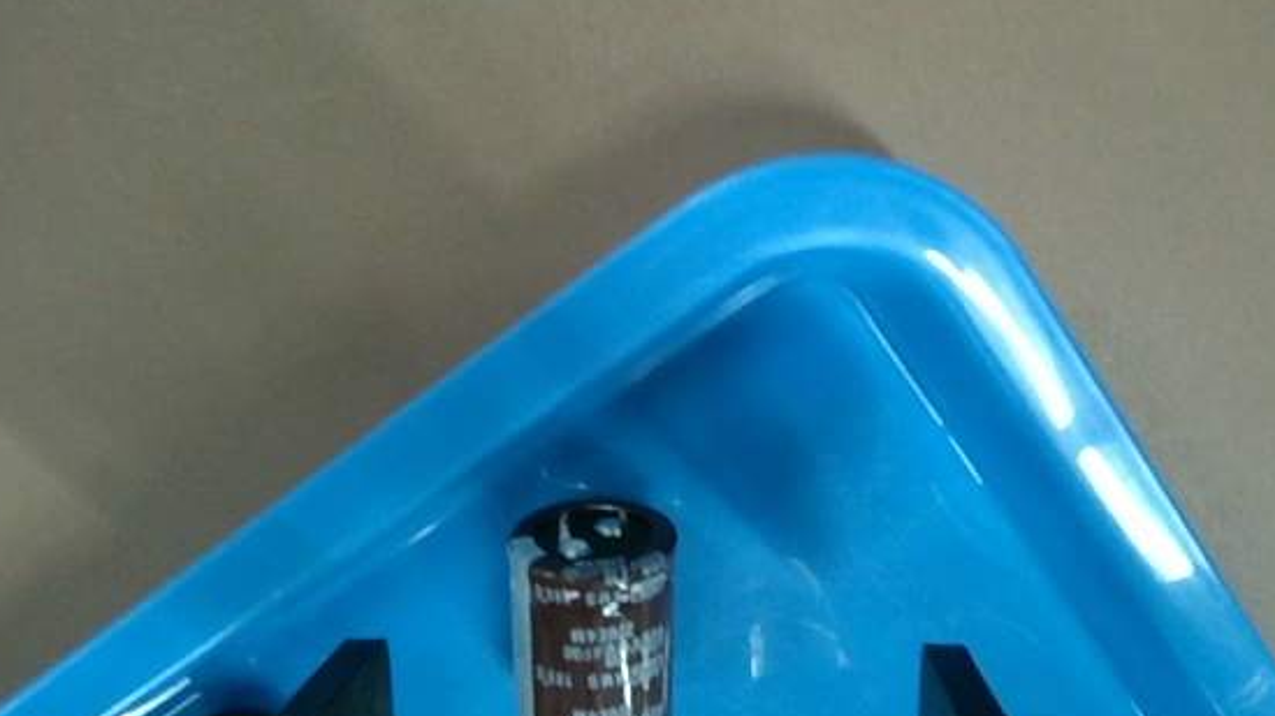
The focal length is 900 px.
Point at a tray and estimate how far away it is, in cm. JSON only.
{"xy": [891, 207], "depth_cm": 13.1}
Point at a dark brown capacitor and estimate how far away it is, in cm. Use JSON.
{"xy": [592, 649], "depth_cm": 15.1}
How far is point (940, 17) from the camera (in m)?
0.154
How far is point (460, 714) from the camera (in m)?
0.189
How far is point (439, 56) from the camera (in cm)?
15.5
